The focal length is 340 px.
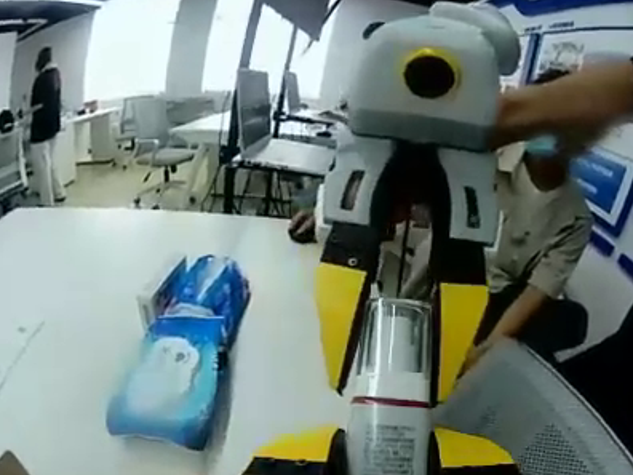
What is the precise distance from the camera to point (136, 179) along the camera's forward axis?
119.31 inches

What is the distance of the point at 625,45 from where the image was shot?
1.011m

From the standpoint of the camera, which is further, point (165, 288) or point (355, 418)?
point (165, 288)

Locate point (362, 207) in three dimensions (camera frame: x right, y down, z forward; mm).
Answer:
(20, -13, 146)

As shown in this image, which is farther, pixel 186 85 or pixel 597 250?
pixel 186 85

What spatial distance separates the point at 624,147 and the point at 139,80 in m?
4.715

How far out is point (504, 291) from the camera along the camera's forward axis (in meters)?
0.867

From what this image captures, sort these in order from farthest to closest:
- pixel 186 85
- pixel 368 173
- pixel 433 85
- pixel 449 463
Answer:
pixel 186 85 > pixel 368 173 > pixel 433 85 > pixel 449 463

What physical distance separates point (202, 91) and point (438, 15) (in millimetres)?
4261

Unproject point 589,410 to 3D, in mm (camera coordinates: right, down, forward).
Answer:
(216, 138, 179)

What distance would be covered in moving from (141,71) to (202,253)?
414.8cm

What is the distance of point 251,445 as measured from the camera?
0.293 metres

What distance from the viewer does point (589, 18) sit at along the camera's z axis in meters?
1.248

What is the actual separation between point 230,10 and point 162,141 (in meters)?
2.062

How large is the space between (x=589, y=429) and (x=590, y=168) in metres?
1.632

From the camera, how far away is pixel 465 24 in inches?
5.02

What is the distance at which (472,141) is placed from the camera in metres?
0.153

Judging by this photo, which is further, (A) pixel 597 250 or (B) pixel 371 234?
(A) pixel 597 250

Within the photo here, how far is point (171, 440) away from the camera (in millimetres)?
252

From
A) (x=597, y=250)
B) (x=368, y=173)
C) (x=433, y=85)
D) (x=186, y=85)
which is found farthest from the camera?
(x=186, y=85)

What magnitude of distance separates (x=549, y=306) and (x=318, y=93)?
3.772m

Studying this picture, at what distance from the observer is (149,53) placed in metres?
3.440

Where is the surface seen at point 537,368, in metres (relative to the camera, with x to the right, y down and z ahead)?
(0.192, 0.114, 0.233)
